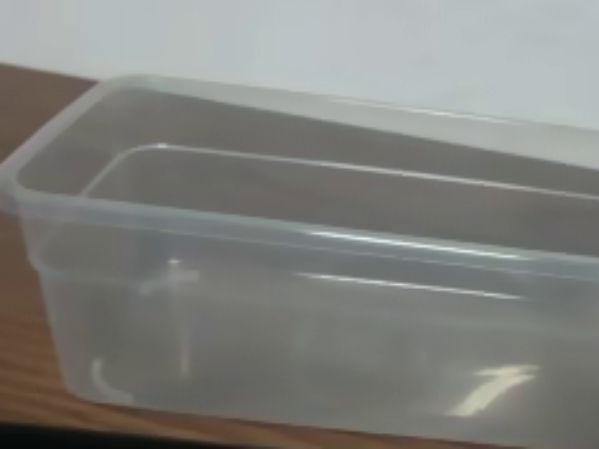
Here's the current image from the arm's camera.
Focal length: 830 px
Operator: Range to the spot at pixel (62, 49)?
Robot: 69.0 centimeters.
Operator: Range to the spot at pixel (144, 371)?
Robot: 34.9 centimeters.
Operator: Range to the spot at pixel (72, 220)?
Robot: 31.0 centimeters.
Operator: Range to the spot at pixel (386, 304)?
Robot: 30.7 centimeters.
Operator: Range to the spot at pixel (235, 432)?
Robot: 34.8 centimeters.
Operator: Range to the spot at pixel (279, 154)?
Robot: 42.8 centimeters.
